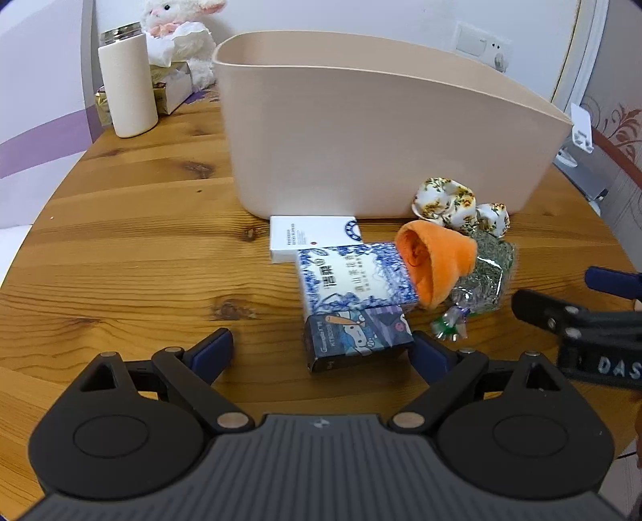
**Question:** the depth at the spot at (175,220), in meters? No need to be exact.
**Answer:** About 0.21 m.

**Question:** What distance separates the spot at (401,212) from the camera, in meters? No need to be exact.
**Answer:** About 0.21 m.

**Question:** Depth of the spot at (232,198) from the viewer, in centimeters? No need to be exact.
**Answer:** About 24 cm.

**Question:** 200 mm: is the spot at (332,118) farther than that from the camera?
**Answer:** Nope.

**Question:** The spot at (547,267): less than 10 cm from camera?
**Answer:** Nope.

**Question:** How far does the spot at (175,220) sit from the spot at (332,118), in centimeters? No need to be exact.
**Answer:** About 15 cm.

